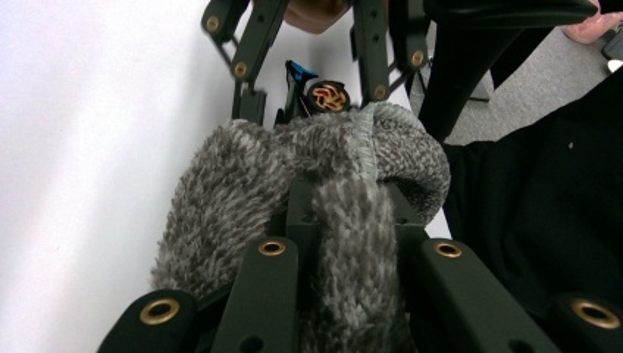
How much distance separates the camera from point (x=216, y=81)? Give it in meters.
0.238
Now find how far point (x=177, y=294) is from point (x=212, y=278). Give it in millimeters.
32
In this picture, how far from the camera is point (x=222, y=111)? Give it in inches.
8.8
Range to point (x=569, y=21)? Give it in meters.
0.371
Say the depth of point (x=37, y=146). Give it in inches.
7.3
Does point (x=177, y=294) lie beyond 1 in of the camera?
Yes.
